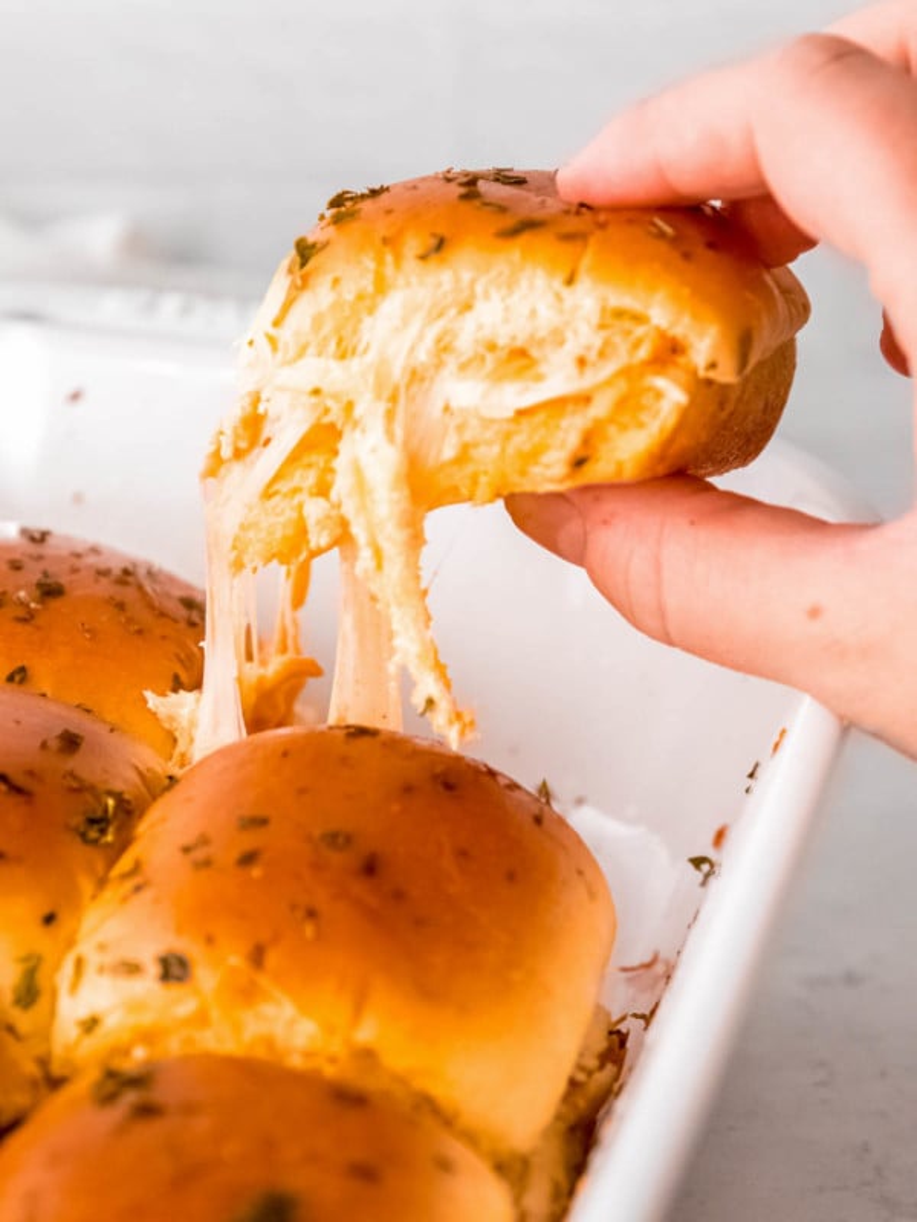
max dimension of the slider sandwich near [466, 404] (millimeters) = 73
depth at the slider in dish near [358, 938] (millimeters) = 236
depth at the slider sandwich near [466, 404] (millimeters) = 268
